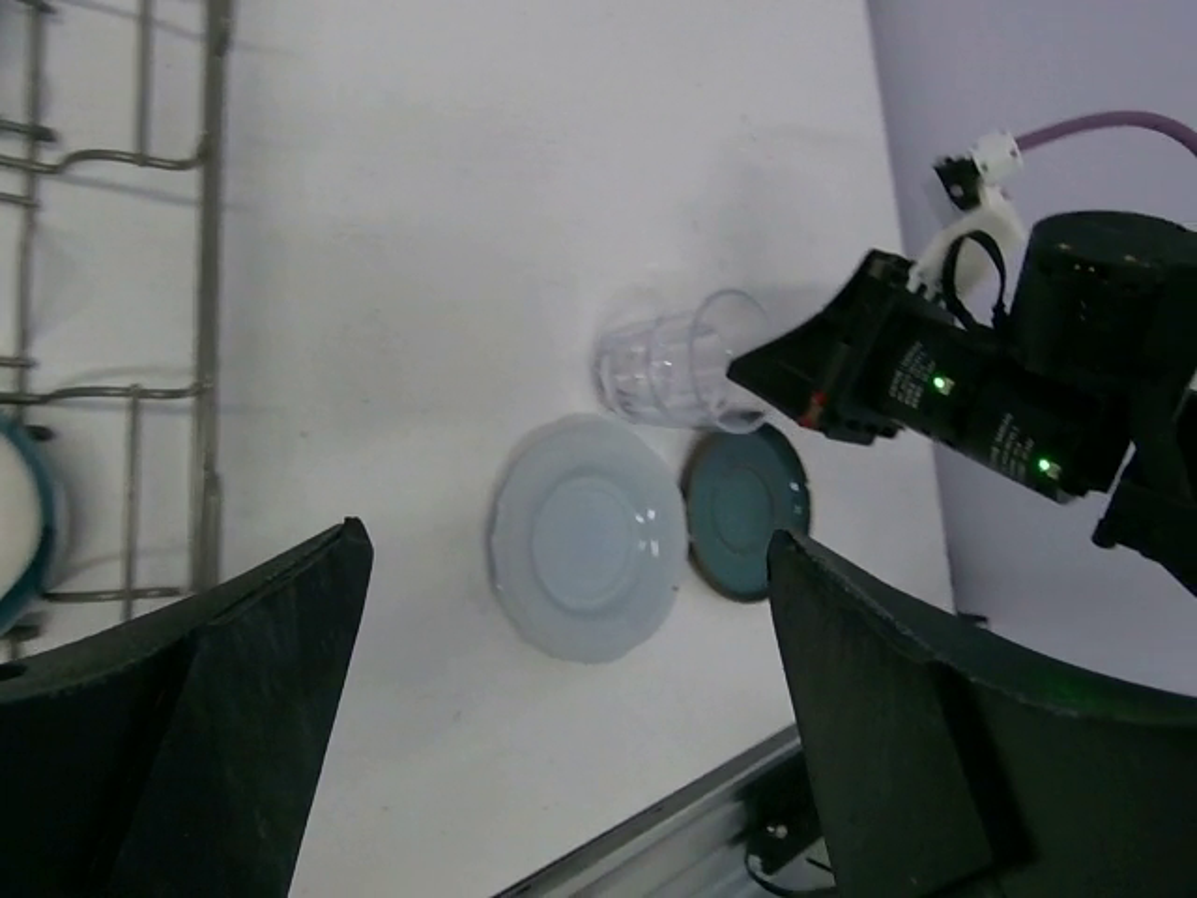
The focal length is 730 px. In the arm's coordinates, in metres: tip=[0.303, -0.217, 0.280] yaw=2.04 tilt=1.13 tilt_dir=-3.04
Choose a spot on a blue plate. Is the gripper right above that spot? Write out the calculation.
Blue plate: at (745, 487)
Going straight down, the gripper lands at: (259, 540)
Offset right in the picture ≈ 0.342 m
Offset up in the picture ≈ 0.046 m
Picture right, in the arm's axes = (cos(yaw), sin(yaw)) = (cos(2.04), sin(2.04)) = (-0.452, 0.892)
Picture up, in the arm's axes = (-sin(yaw), cos(yaw)) = (-0.892, -0.452)
Move = offset right * picture right + offset up * picture up = 0.342 * (-0.452, 0.892) + 0.046 * (-0.892, -0.452) = (-0.196, 0.284) m
Target = tip + move = (0.303, -0.217) + (-0.196, 0.284) = (0.107, 0.067) m
Distance to move = sqrt((-0.196)^2 + 0.284^2) = 0.345 m
Lined up (within 0.02 m)? 0.345 >= 0.02, so no
